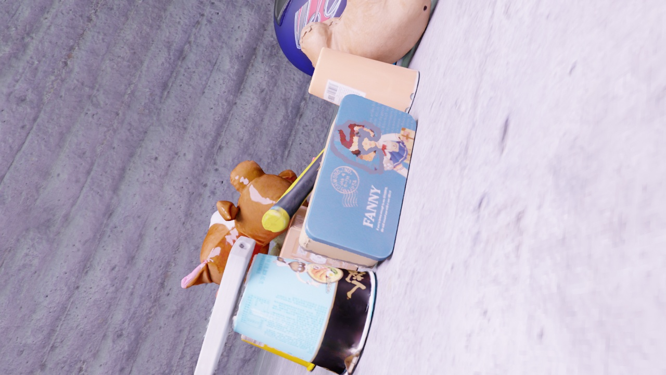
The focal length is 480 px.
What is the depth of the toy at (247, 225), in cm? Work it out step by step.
Edges: (253, 160), (198, 285)
True size ~ 19.4 cm
Size in the image = sqrt((253 - 198)**2 + (285 - 160)**2) = 137 px
Distance from the camera = focal length * true size / size in the image = 480 * 19.4 / 137 = 68.0 cm
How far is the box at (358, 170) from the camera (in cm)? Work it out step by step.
Edges: (386, 105), (342, 261)
True size ~ 16.4 cm
Size in the image = sqrt((386 - 342)**2 + (261 - 105)**2) = 162 px
Distance from the camera = focal length * true size / size in the image = 480 * 16.4 / 162 = 48.6 cm
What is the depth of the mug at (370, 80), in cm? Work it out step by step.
Edges: (313, 72), (414, 97)
True size ~ 13.0 cm
Size in the image = sqrt((414 - 313)**2 + (97 - 72)**2) = 104 px
Distance from the camera = focal length * true size / size in the image = 480 * 13.0 / 104 = 60.0 cm
